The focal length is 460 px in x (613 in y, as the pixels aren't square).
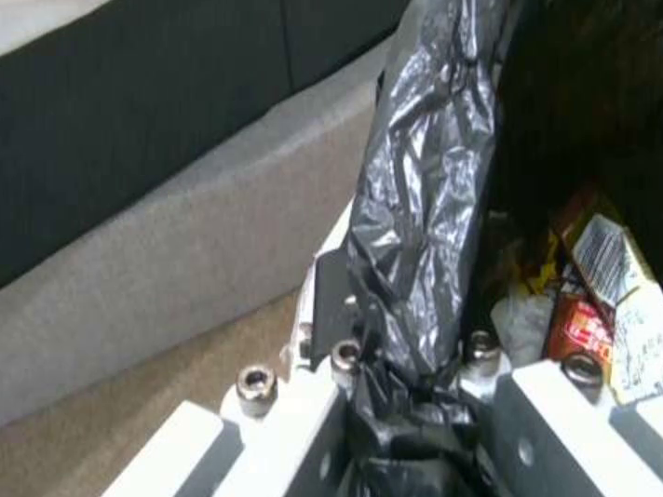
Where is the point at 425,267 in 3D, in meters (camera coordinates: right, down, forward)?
(0.022, 0.004, 0.109)

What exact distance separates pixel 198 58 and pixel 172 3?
0.128 feet

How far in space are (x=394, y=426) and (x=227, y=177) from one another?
12.74 inches

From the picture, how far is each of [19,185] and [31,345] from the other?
6.97 inches

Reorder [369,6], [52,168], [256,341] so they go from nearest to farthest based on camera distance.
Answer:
[52,168]
[369,6]
[256,341]

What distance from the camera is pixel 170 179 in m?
0.380

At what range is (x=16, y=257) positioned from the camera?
32.1 centimetres

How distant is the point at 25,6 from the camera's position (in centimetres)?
23.0

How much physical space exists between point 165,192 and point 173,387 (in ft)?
0.638

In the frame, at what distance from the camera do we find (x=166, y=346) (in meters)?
0.515

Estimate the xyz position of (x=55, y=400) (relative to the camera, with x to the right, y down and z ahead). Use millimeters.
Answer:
(-304, 126, 499)

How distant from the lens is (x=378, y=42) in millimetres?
465

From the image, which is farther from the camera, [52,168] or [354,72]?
[354,72]

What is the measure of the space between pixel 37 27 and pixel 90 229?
0.138m

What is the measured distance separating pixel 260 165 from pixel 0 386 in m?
0.306

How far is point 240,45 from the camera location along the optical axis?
35.5cm

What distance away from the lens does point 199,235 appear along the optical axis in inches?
16.61

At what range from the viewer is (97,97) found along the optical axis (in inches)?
11.66

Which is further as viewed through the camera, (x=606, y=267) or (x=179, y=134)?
(x=179, y=134)

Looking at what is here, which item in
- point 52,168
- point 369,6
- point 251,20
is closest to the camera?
point 52,168

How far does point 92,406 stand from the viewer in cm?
49.6

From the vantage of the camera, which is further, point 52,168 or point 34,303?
point 34,303

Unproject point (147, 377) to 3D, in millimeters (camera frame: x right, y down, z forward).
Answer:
(-204, 108, 509)
